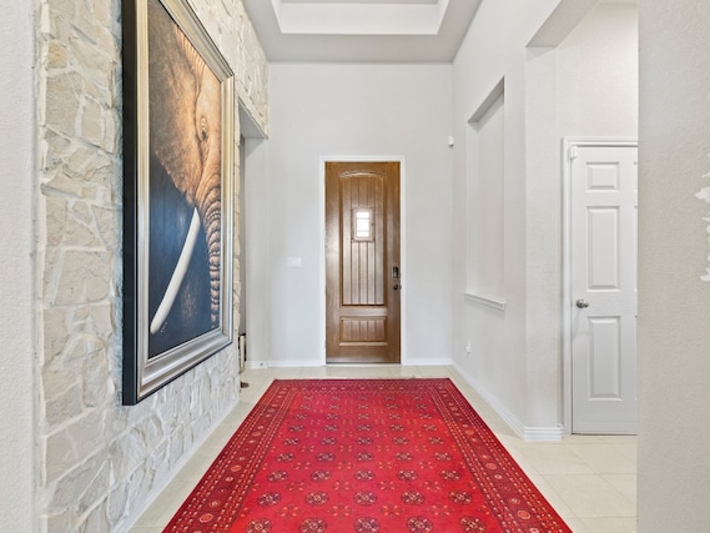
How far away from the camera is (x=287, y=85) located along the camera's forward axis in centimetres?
435

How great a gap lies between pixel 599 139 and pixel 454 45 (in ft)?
6.97

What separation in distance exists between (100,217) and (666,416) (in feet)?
7.03

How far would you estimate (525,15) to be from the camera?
2.46 meters

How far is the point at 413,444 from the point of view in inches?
96.2

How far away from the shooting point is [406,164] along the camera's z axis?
4374mm

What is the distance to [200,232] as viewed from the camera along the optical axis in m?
2.35

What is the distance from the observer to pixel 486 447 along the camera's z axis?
2393 mm

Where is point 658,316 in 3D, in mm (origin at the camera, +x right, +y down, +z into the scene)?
(1045, 172, 1317)

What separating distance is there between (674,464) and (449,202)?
3418 mm

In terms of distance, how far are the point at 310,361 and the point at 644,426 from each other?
11.1ft

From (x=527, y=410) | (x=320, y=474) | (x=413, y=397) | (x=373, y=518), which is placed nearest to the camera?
(x=373, y=518)

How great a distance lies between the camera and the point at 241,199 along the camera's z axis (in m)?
4.42

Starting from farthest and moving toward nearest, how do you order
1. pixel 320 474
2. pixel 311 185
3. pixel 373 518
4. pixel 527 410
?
pixel 311 185
pixel 527 410
pixel 320 474
pixel 373 518

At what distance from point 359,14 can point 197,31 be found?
2202 millimetres

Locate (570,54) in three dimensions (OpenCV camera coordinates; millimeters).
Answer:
(1464, -1437, 2605)

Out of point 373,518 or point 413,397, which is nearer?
point 373,518

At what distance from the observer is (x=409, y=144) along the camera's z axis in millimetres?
4380

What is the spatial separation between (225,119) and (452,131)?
2.61 metres

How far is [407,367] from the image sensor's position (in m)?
4.30

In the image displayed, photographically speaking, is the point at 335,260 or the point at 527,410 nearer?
the point at 527,410

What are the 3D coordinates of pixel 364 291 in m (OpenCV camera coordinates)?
(0.12, 0.28, 4.44)
